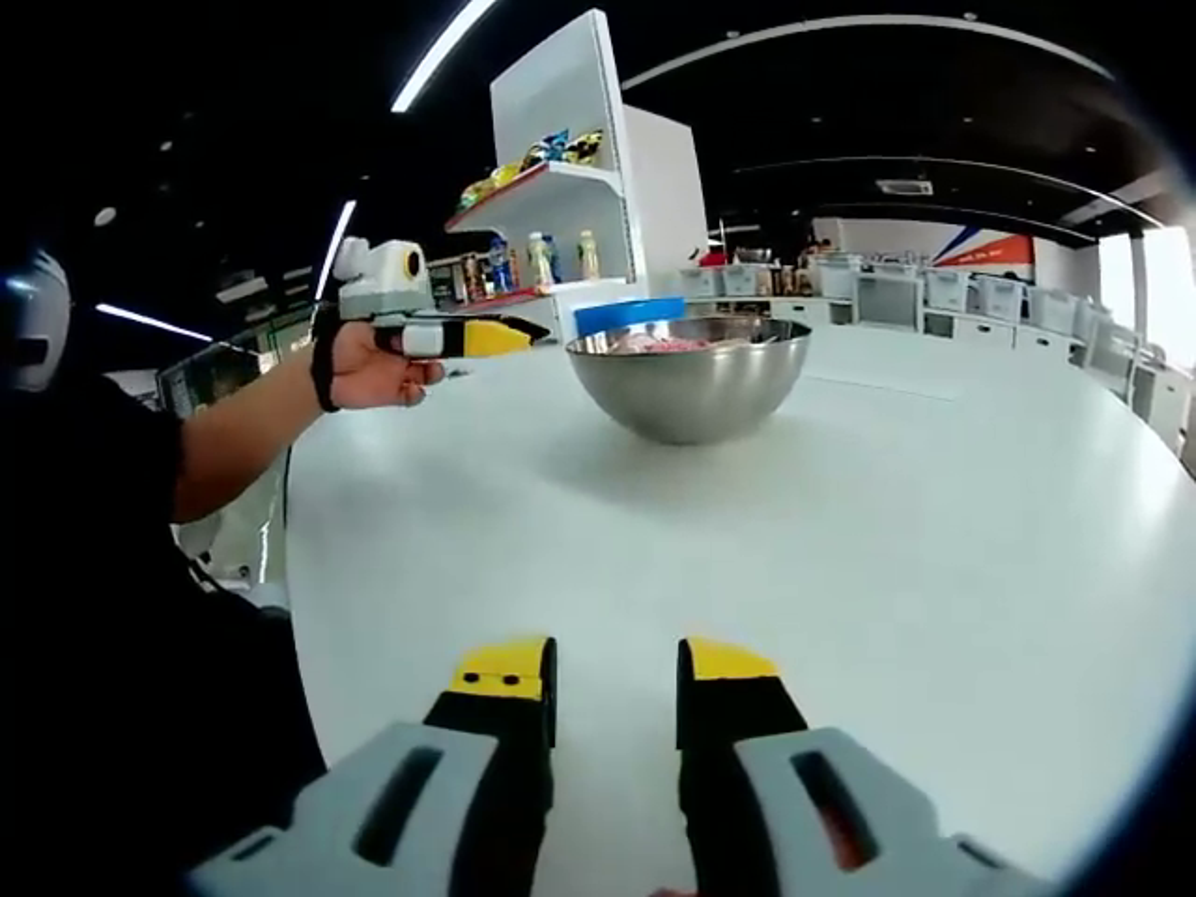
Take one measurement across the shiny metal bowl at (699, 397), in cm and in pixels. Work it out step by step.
True span ≈ 15.4 cm
Edge pixels: (586, 389), (799, 373)
Apparent span = √((799 - 586)² + (389 - 373)²) = 214 px
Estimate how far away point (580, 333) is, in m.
1.058
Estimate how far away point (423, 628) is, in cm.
16.2
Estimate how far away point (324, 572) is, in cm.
20.6
